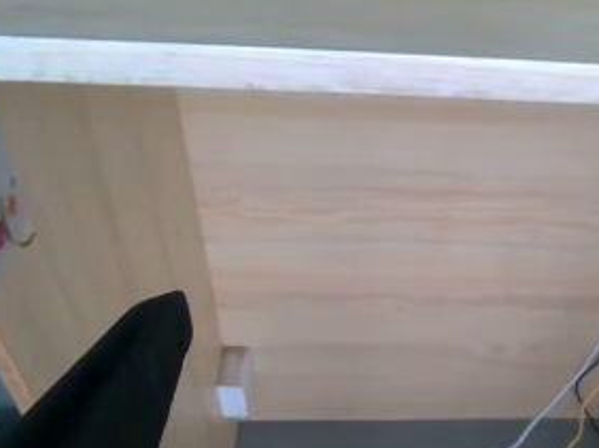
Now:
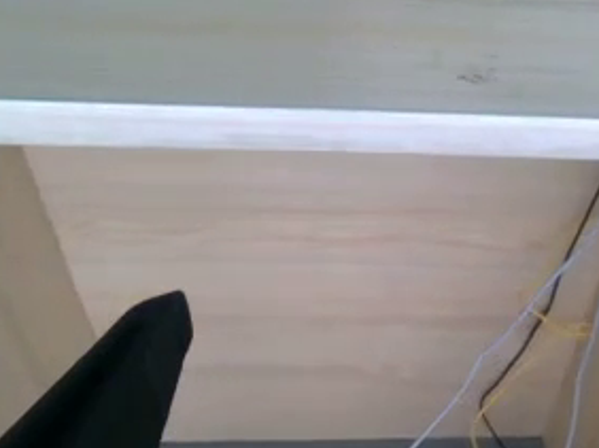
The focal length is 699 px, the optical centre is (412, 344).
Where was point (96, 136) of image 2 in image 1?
[536, 94]
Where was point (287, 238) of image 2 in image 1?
[422, 219]
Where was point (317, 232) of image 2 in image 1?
[451, 213]
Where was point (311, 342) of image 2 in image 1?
[425, 322]
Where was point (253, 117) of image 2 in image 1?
out of view
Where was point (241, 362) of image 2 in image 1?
[354, 341]
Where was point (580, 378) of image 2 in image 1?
out of view
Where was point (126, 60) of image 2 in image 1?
[557, 26]
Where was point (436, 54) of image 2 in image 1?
out of view
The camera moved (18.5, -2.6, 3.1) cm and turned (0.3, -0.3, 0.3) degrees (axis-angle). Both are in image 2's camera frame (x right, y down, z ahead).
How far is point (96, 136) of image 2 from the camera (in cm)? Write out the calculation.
In image 1: (536, 94)
Lens distortion: small
Without the rotation = (536, 94) rotated by (-0.3, 0.3, -0.3) degrees = (538, 97)
Parallax in x = 538 - 96 = 442 px
Pixels from centre = 538 - 412 = 126 px
Depth = (focal length · move right - pixels from centre · move ahead) / parallax = (699 · 18.5 - 126 · 3.1) / 442 = (12931.5 - 390.6) / 442 = 12540.9 / 442 = 28.4 cm
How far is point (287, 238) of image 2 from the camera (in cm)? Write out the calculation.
In image 1: (422, 219)
Lens distortion: small
Without the rotation = (422, 219) rotated by (-0.3, 0.3, -0.3) degrees = (425, 223)
Parallax in x = 425 - 287 = 138 px
Pixels from centre = 425 - 412 = 13 px
Depth = (focal length · move right - pixels from centre · move ahead) / parallax = (699 · 18.5 - 13 · 3.1) / 138 = (12931.5 - 40.3) / 138 = 12891.2 / 138 = 93.4 cm
